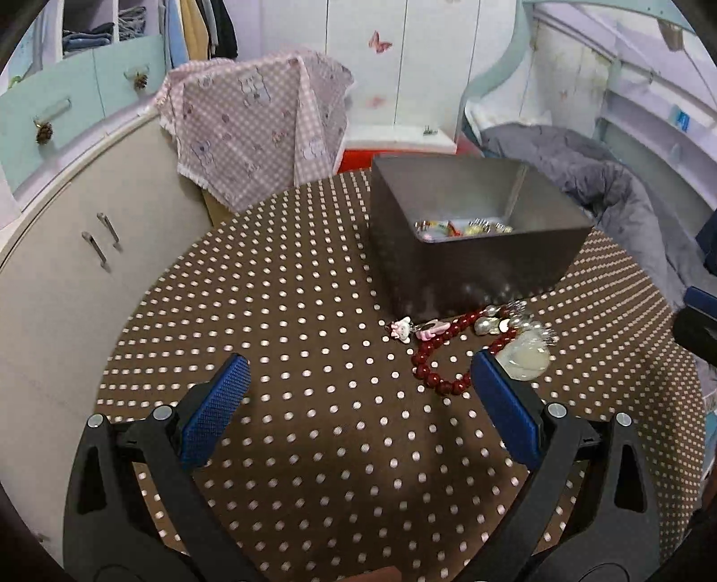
Operator: Can you see whether the surface at x=468, y=50 or the surface at x=552, y=229 is farther from the camera?
Robot: the surface at x=468, y=50
Operator: the depth at the surface at x=327, y=249 (metres)?
Robot: ~0.212 metres
Operator: Depth reading at the surface at x=329, y=391 (metres)?
Robot: ~0.138 metres
Operator: Based on this photo, what's the distance between the surface at x=552, y=229 and the surface at x=468, y=50 (metres)?
Robot: ~1.594 metres
